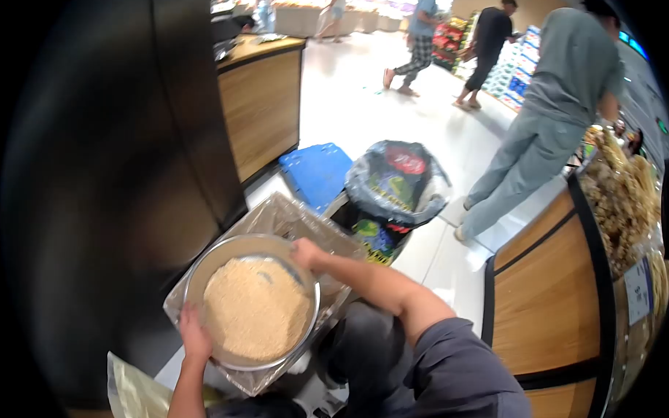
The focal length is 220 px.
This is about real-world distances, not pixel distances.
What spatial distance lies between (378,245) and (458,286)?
0.681m

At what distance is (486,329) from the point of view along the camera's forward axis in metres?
0.805

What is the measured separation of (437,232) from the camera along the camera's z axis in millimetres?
1132

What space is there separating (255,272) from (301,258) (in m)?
0.197

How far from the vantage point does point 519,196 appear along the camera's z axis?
0.770 m

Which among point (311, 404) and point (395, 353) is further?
point (311, 404)

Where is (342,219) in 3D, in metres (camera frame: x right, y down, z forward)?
(0.025, 0.033, 0.706)

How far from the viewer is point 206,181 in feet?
1.511

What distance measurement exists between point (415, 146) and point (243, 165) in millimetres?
775

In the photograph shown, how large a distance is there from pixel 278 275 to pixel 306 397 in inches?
20.03

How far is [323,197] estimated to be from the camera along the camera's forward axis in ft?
3.521

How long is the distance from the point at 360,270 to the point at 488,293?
993mm

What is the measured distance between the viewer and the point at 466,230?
1.083 meters

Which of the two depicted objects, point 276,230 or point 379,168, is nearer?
point 379,168

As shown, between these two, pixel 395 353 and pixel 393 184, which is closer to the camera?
pixel 395 353

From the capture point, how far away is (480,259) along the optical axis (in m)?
1.029

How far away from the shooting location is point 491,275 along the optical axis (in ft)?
3.233

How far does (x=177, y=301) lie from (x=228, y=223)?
0.943 ft

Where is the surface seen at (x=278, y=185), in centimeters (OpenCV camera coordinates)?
(-31.0, -12.7, 120.1)

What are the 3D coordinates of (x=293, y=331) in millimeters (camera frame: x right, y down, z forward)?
(-107, 313, 503)

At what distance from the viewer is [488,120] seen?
2496mm
